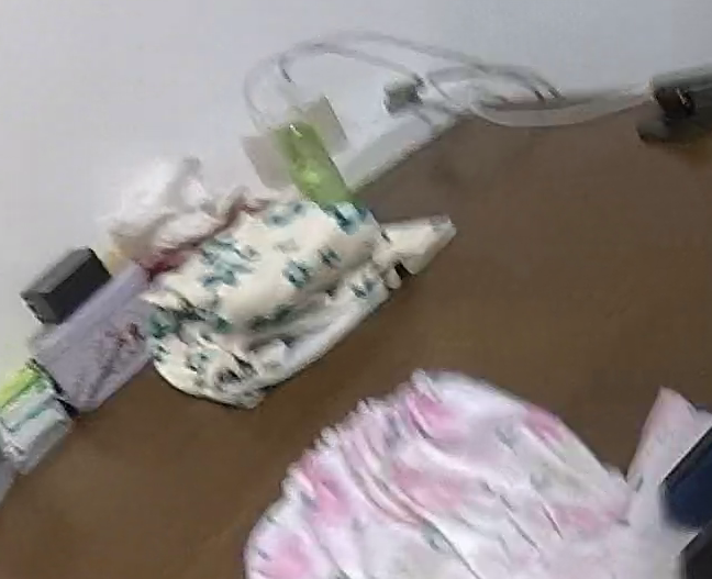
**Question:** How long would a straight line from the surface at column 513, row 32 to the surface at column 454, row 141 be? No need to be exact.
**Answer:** 0.23m

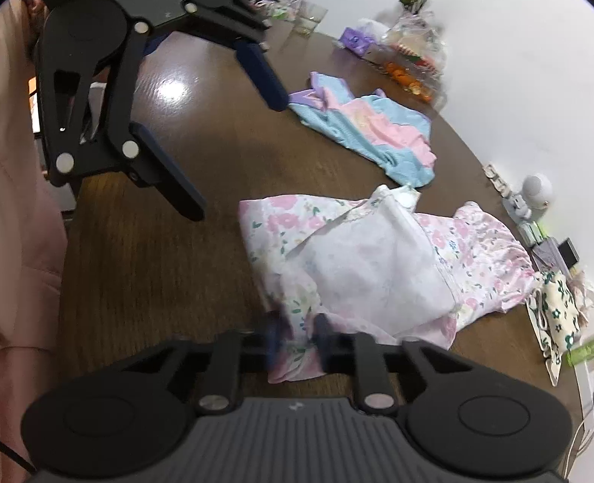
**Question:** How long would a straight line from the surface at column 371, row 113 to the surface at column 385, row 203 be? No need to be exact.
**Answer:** 0.25m

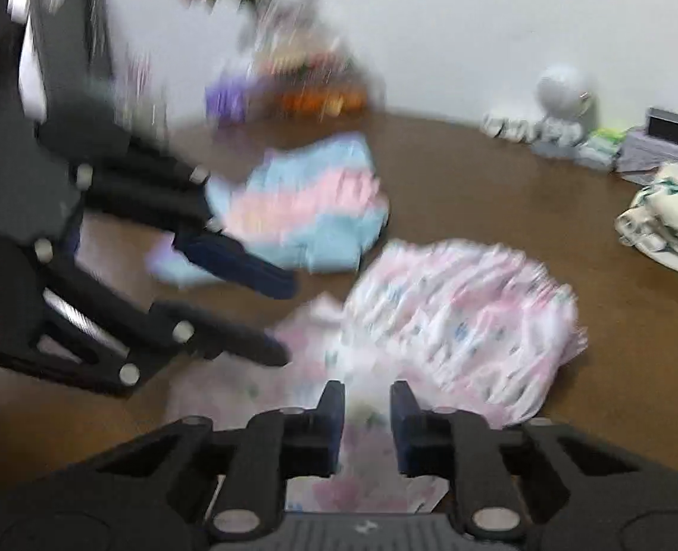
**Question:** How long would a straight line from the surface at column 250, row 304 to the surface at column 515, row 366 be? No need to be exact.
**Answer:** 0.20m

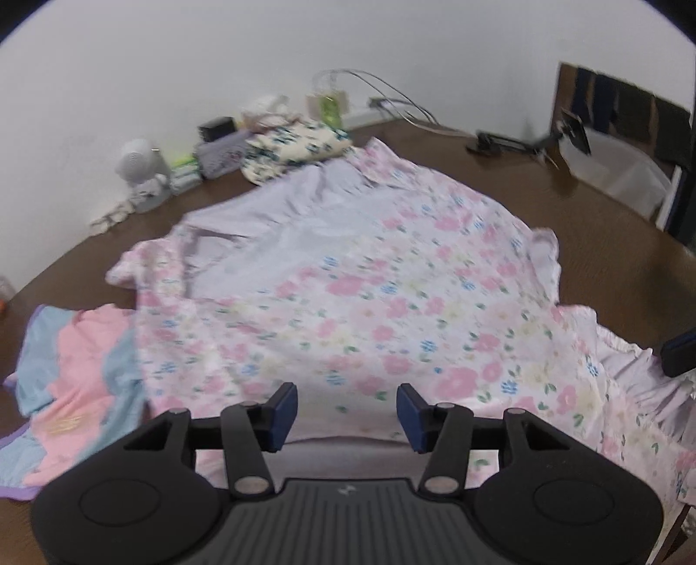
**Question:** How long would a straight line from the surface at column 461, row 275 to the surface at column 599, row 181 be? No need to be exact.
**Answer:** 0.61m

